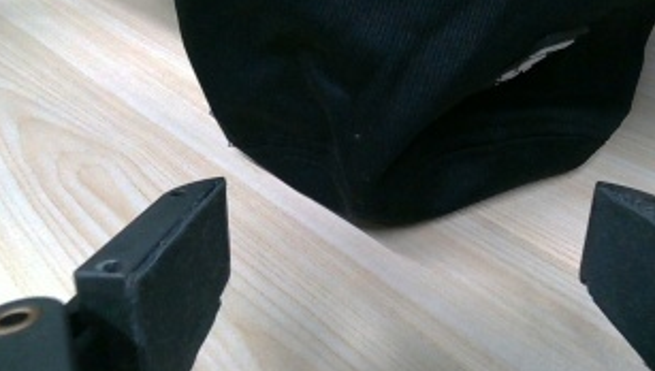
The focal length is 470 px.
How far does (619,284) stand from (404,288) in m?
0.070

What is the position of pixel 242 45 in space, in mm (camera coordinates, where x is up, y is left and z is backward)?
(43, 26, -142)

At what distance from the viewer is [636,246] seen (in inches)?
3.07

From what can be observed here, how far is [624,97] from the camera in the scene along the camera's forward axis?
182 mm

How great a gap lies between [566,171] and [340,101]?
96 mm

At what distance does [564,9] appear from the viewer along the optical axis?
0.111 m

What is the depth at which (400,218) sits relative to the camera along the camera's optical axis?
0.529ft

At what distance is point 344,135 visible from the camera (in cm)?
13.4

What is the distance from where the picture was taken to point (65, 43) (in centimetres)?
26.8

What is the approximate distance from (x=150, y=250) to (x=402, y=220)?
0.345ft

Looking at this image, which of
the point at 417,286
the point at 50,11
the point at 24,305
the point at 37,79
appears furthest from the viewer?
the point at 50,11

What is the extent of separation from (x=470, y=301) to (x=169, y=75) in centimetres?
18.1

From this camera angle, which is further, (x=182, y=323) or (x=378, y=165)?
(x=378, y=165)

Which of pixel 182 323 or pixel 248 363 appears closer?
pixel 182 323

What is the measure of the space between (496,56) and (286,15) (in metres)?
0.056

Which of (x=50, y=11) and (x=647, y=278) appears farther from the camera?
(x=50, y=11)

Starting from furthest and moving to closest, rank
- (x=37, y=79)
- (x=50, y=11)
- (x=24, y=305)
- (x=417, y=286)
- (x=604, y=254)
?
(x=50, y=11)
(x=37, y=79)
(x=417, y=286)
(x=604, y=254)
(x=24, y=305)

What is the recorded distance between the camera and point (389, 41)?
4.56 inches

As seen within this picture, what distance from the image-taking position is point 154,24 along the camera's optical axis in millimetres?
273

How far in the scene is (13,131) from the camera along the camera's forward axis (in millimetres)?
217

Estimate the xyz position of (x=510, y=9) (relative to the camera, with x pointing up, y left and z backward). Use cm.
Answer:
(4.3, -4.5, -10.8)

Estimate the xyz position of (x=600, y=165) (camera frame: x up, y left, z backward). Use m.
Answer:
(0.008, -0.104, -0.169)

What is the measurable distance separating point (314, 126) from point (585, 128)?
0.106 meters
